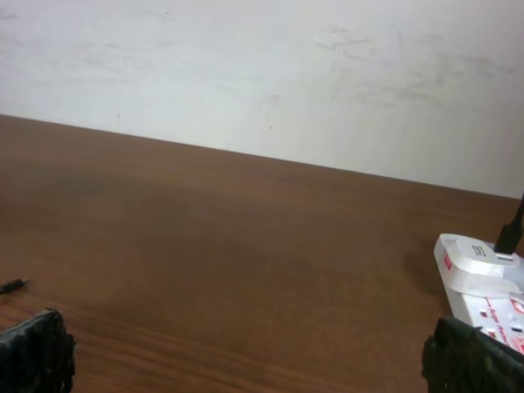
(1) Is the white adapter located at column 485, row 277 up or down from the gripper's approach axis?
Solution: down
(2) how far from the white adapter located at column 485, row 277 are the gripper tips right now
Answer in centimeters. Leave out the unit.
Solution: 30.9
